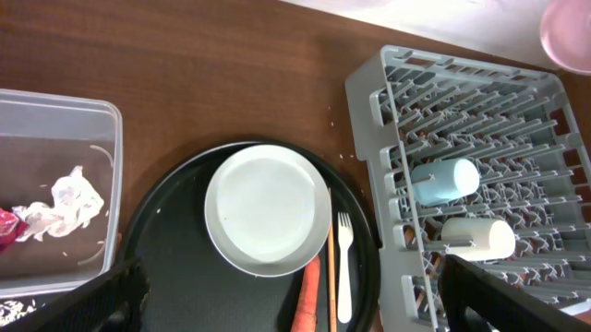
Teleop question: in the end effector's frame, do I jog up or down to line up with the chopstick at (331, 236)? To aim directly at the chopstick at (331, 236), the end effector must shift, in its own frame, down.
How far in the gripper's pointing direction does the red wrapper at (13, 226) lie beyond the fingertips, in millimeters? 188 mm forward.
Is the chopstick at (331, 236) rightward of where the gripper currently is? yep
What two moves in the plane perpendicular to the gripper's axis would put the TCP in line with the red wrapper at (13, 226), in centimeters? It's 30.5 cm to the left and 12.7 cm down.
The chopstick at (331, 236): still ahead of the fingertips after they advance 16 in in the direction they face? nope
